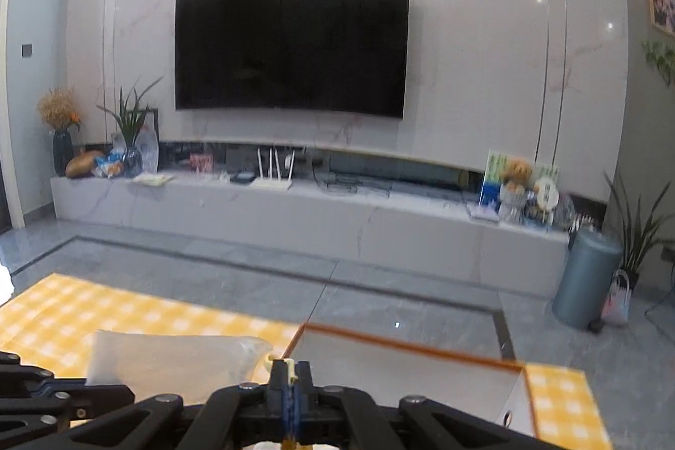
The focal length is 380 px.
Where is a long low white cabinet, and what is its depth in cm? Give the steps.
Location: (308, 221)
Edge pixels: (302, 252), (312, 187)
Span in the image = √((312 - 302)² + (252 - 187)²) = 66 px
Physical span ≈ 32.5 cm
Distance = focal length · physical span / span in the image = 380 · 32.5 / 66 = 187.1 cm
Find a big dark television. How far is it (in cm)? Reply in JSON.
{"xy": [292, 46], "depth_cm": 157.1}
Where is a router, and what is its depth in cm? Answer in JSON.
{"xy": [271, 172], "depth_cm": 195.5}
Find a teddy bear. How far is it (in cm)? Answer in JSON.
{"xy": [517, 180], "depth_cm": 155.6}
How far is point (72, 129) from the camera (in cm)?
228.4
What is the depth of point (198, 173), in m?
2.089
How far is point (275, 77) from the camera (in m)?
1.674
